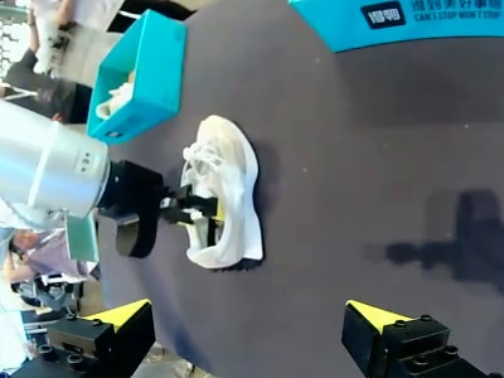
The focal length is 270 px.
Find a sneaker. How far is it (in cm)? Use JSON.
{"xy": [222, 169], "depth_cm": 41.7}
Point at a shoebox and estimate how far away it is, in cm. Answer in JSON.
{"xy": [146, 57], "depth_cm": 54.0}
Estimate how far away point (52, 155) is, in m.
0.20
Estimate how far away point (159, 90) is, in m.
0.58
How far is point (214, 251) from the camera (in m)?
0.42
